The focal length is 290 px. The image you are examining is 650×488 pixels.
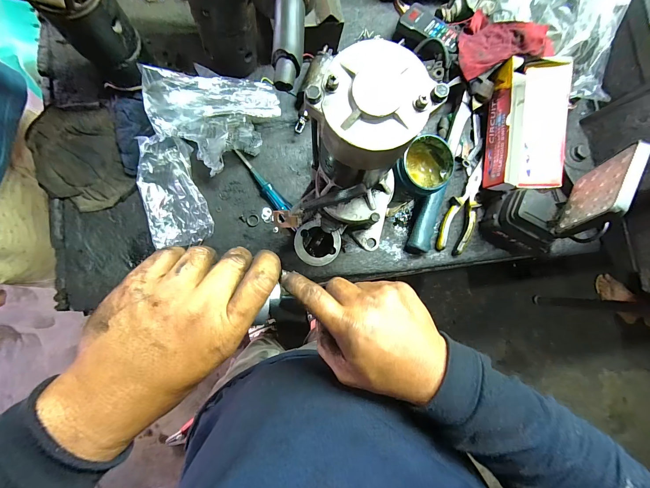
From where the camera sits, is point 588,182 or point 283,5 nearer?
point 283,5

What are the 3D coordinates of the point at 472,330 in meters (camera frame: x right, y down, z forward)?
(0.689, 0.405, 1.343)

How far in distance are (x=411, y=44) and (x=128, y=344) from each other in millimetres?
637

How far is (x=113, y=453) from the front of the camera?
17.5 centimetres

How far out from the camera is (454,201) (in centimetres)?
53.5

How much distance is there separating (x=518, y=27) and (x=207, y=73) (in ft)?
1.785

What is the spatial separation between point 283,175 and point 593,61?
1.935 feet

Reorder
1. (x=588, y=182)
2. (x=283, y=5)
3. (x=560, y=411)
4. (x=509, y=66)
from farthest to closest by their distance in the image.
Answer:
(x=509, y=66), (x=588, y=182), (x=283, y=5), (x=560, y=411)

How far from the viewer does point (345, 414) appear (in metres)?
0.240

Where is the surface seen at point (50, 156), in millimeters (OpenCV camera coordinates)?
(-424, -136, 444)

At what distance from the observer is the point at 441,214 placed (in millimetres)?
543

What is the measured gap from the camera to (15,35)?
2.512ft

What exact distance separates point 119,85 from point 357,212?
0.437 m

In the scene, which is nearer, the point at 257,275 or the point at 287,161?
the point at 257,275

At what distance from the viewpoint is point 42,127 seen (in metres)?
0.440

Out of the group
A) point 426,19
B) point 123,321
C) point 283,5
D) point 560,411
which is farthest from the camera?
point 426,19

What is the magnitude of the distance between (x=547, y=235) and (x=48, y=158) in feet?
2.592

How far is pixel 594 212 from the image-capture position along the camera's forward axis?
34.8 cm

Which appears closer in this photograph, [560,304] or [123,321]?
[123,321]

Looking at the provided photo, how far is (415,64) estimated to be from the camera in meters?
0.198

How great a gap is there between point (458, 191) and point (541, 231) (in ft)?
0.494

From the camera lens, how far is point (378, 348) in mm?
226

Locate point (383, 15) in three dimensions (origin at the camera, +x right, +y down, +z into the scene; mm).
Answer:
(113, -441, 555)
